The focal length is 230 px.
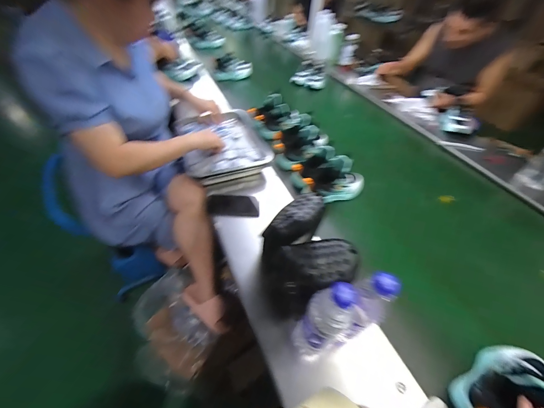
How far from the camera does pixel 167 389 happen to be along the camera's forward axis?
2.711 feet

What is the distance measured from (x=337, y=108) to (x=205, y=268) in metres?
1.015

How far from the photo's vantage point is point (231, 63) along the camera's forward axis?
146.2 cm

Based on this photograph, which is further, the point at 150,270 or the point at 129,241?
the point at 150,270

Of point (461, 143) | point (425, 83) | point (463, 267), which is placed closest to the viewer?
point (463, 267)

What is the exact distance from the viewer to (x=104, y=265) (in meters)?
0.993

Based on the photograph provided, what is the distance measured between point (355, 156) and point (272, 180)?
0.358 m

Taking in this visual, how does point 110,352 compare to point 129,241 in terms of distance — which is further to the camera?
point 110,352

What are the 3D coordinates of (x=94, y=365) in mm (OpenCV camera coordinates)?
(-861, 785, 1124)

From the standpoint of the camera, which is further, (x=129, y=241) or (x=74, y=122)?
(x=129, y=241)

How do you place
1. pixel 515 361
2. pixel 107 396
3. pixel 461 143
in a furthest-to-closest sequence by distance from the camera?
pixel 461 143 → pixel 107 396 → pixel 515 361

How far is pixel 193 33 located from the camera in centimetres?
226.3

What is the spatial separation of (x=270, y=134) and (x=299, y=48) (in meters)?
1.739

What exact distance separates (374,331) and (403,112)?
3.906 feet

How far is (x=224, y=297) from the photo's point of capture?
2.460 ft

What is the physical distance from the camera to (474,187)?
0.819 meters

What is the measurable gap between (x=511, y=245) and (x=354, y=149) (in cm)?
58.6

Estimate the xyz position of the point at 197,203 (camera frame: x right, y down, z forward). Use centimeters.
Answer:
(-23.2, -0.1, 72.5)

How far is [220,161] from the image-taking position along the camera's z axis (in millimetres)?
725

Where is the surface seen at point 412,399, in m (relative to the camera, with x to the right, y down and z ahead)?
(0.249, 0.345, 0.410)

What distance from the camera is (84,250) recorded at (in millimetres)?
883

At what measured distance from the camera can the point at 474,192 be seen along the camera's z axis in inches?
31.82

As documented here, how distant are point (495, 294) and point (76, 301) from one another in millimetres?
1561
